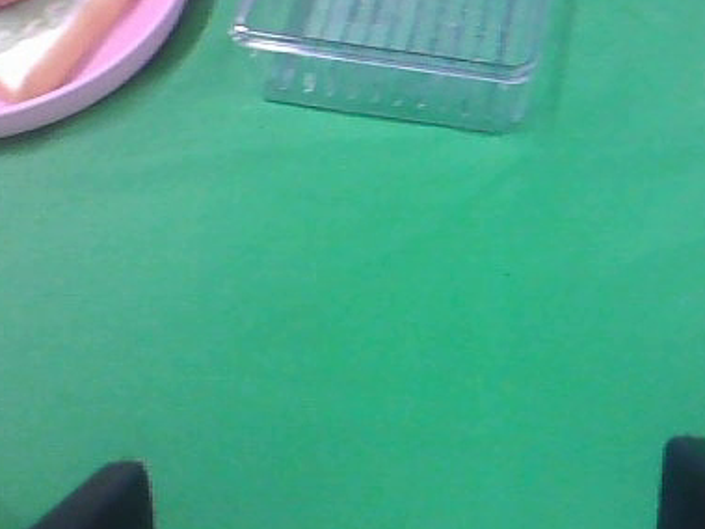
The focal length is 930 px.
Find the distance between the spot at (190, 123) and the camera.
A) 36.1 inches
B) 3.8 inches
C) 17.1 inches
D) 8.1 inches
C

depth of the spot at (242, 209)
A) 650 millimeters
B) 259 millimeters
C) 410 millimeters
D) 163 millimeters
C

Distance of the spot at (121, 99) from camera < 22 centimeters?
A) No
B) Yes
A

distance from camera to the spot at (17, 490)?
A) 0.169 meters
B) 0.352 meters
B

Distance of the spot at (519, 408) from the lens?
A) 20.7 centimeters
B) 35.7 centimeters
B

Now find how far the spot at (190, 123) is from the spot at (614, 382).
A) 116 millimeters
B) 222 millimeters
B

